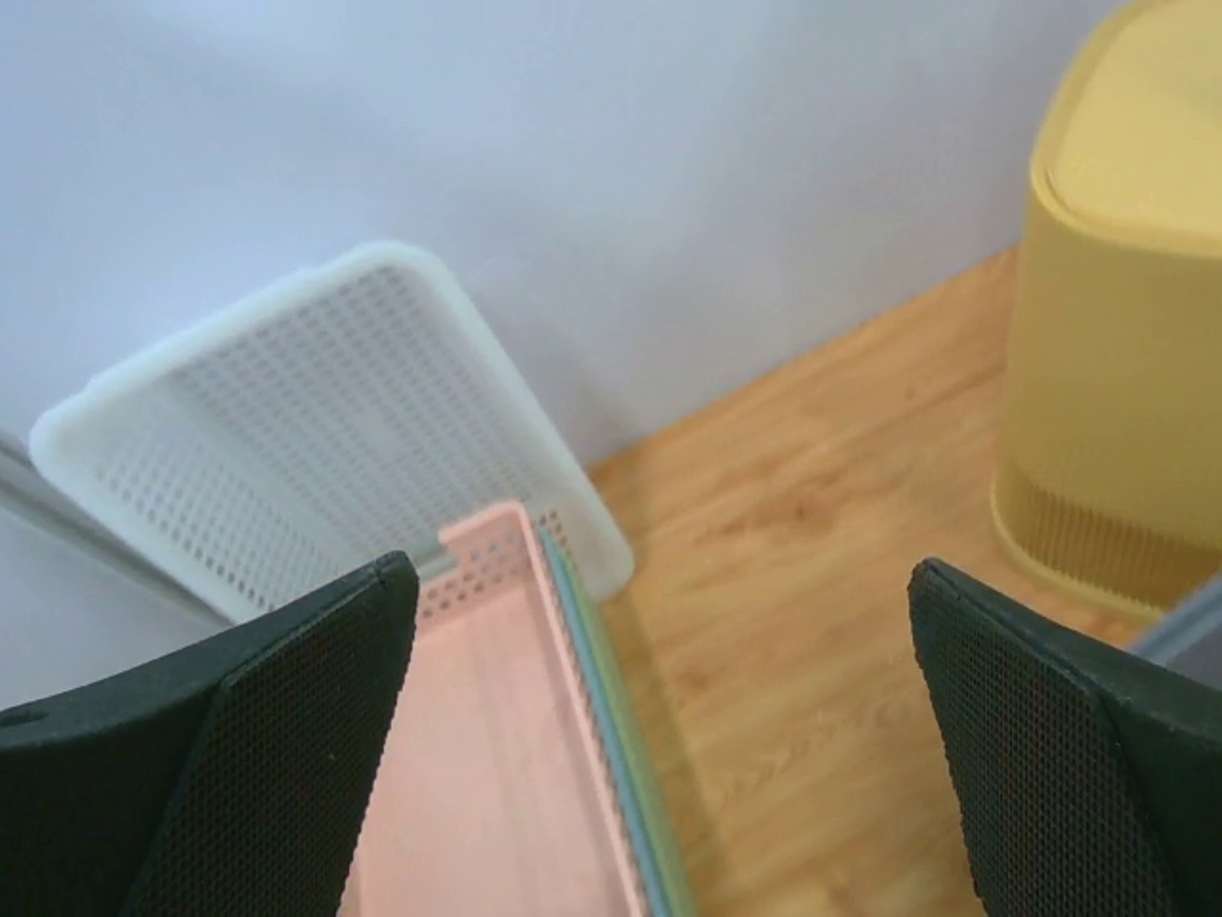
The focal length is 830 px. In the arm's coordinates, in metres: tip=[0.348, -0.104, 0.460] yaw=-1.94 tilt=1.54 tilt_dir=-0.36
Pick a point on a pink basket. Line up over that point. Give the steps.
Pink basket: at (495, 831)
Where the gripper would land: below the image
Offset right in the image ≈ -0.243 m
Offset up in the image ≈ 0.062 m
Image right, in the arm's axes = (cos(yaw), sin(yaw)) = (cos(-1.94), sin(-1.94)) = (-0.361, -0.933)
Image up, in the arm's axes = (-sin(yaw), cos(yaw)) = (0.933, -0.361)
Move = offset right × image right + offset up × image up = -0.243 × (-0.361, -0.933) + 0.062 × (0.933, -0.361) = (0.146, 0.204) m
Goal = tip + move = (0.348, -0.104) + (0.146, 0.204) = (0.494, 0.100) m
Length of the move = √(0.146² + 0.204²) = 0.251 m
Lined up already (within 0.02 m)? 0.251 ≥ 0.02, so no
